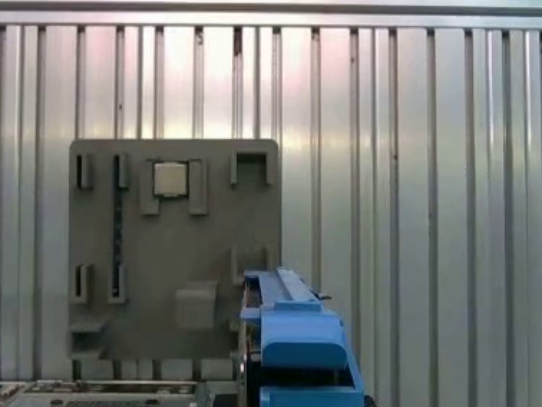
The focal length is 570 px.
Prompt: distance between the point at (x=154, y=20) and the grey parts fixture located at (x=172, y=252)? No need to be exact.
Response: 24 cm

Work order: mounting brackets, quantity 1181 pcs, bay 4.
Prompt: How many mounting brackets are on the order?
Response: The order lists 1181 pcs of mounting brackets.

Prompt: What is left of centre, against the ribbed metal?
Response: It is a flat grey board with raised brackets and slots, which looks like a parts fixture.

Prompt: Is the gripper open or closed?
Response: It's not clear from this view.

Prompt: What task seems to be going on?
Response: It looks like a robot is placing or picking parts at a fixture, perhaps for computer assembly.

